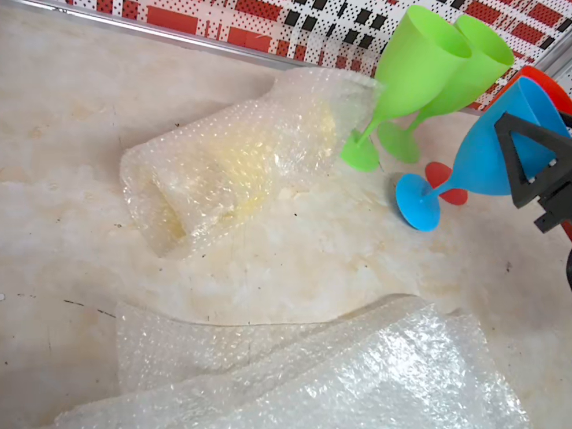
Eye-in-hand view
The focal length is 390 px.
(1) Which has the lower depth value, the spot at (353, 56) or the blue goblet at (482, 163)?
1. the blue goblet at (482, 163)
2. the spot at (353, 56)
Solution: 1. the blue goblet at (482, 163)
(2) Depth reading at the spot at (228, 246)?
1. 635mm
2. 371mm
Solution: 2. 371mm
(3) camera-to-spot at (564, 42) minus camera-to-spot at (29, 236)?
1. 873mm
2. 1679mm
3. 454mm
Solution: 3. 454mm
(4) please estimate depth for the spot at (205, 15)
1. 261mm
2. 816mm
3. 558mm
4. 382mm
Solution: 3. 558mm
